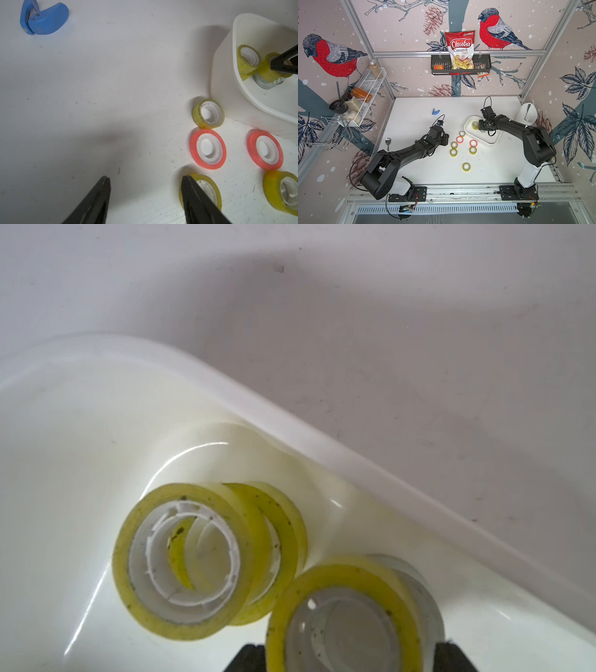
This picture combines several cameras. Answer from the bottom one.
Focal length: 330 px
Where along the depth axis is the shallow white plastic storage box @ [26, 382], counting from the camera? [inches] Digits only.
3.5
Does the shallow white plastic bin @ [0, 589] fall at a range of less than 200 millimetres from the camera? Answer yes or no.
yes
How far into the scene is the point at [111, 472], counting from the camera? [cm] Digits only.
13.5
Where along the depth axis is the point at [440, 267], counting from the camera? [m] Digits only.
0.134
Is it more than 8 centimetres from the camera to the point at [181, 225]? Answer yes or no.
yes
